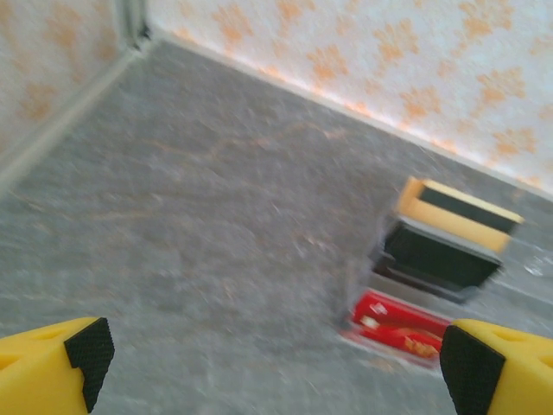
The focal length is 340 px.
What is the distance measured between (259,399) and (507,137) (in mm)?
465

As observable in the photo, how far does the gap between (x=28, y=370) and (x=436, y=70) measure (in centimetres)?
49.3

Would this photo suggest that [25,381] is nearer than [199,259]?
Yes

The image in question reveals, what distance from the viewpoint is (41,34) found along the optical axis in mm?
366

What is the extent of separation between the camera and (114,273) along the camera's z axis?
0.295 metres

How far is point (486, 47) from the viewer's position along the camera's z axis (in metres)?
0.395

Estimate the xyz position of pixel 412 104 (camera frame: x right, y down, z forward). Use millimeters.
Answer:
(197, -146, 475)

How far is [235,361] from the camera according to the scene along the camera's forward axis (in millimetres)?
279

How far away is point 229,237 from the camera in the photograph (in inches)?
13.30

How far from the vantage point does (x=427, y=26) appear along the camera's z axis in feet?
1.303

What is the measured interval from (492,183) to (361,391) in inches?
13.89

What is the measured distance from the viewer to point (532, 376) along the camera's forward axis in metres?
0.063

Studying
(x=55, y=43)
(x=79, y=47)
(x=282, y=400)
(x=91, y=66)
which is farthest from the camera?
(x=91, y=66)

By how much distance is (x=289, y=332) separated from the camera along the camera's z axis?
302 mm

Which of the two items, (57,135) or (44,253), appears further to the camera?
(57,135)

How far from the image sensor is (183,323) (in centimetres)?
28.6

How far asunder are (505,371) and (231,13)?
1.643 feet

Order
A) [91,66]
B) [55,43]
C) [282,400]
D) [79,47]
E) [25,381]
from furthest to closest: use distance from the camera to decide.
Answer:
1. [91,66]
2. [79,47]
3. [55,43]
4. [282,400]
5. [25,381]

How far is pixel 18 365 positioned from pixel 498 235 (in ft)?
1.024

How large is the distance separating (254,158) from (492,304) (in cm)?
30.9

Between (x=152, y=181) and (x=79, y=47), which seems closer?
(x=152, y=181)

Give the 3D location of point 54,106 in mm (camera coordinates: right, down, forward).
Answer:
(-271, -126, 418)

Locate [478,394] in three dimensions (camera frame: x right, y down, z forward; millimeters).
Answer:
(48, 43, 79)
